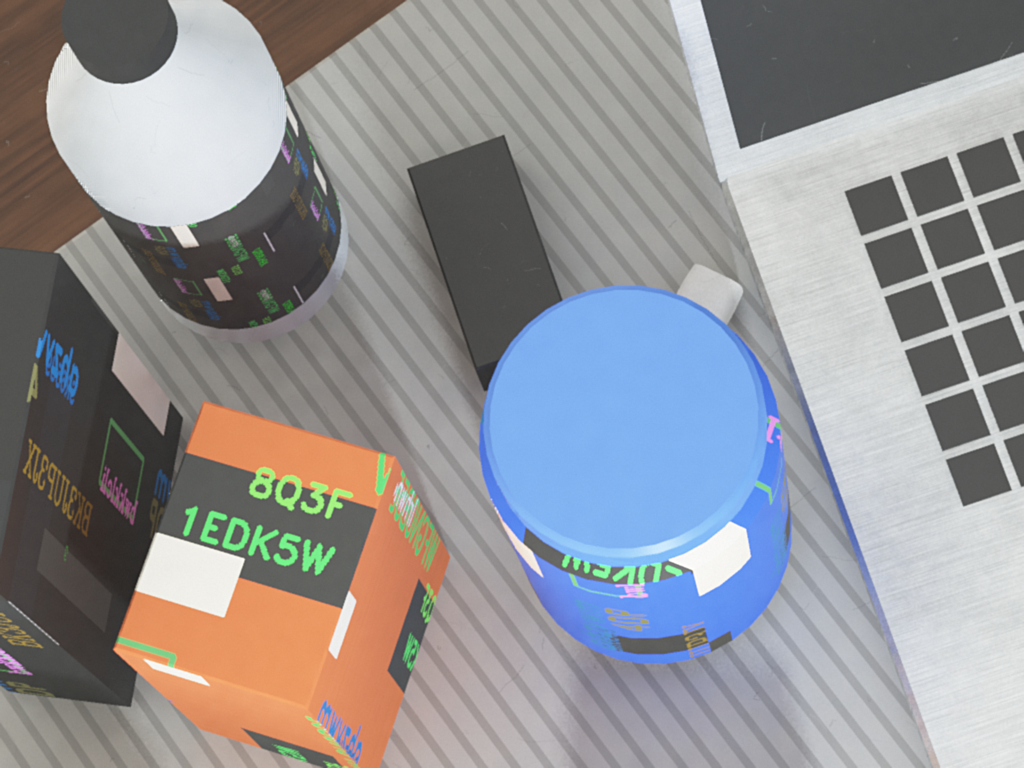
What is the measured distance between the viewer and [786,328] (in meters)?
1.037

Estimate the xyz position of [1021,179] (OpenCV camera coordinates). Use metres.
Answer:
(0.163, -0.066, 1.042)

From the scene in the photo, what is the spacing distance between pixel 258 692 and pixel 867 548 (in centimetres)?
21.3

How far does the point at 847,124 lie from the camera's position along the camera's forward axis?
105.0 cm

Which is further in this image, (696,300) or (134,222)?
(696,300)

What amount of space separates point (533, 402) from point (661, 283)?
0.520ft

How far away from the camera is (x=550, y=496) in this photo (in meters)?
0.902

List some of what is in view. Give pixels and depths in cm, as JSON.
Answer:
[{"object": "box", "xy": [485, 247], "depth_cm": 104.3}]

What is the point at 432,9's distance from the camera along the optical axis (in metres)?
1.096

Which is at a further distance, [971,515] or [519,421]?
[971,515]

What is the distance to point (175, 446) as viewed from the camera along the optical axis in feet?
3.467

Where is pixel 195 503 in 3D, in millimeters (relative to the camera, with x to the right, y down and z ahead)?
(-90, 34, 926)

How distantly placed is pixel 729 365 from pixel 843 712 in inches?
6.12

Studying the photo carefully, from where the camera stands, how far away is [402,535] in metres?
0.962

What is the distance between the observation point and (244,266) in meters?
1.002

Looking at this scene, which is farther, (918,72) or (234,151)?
(918,72)

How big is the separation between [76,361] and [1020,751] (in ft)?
1.013

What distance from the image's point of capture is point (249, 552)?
36.23 inches
